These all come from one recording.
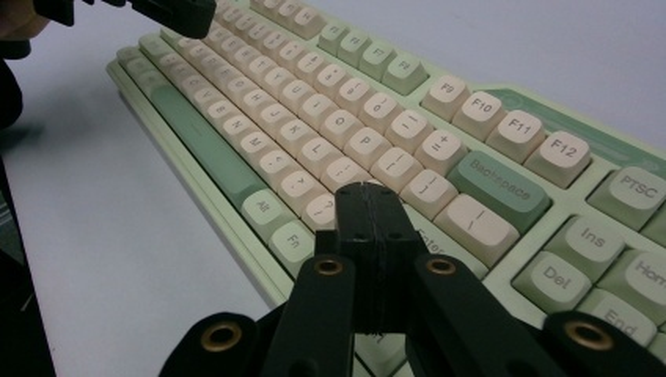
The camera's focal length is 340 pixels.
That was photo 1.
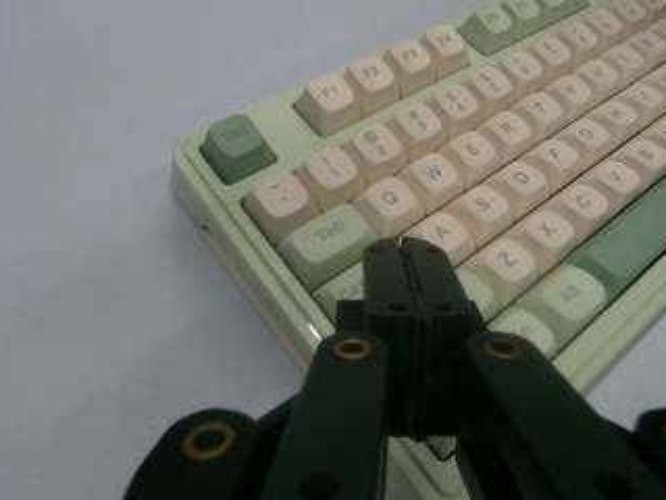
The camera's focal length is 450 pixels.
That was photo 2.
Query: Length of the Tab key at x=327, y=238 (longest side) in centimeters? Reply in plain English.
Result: The estimate for the length of the Tab key at x=327, y=238 is 2.6 centimetres.
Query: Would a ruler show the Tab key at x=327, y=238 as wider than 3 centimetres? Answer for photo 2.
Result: Nope
